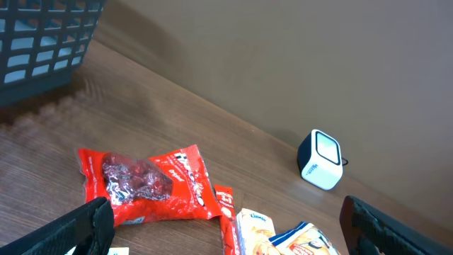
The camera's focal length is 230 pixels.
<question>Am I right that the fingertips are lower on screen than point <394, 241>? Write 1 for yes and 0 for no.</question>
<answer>0</answer>
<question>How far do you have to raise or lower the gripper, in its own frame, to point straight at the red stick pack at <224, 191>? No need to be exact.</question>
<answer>down 175mm</answer>
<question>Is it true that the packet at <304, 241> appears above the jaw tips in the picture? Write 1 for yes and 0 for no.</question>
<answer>0</answer>
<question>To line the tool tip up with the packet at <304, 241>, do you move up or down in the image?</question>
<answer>down</answer>
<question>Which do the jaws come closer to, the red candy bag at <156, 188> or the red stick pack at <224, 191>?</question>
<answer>the red candy bag</answer>
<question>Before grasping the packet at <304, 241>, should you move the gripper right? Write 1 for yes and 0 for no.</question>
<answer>1</answer>
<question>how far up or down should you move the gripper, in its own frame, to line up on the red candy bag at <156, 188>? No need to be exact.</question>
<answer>down 104mm</answer>
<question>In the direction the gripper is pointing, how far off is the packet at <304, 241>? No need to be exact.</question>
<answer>145mm</answer>
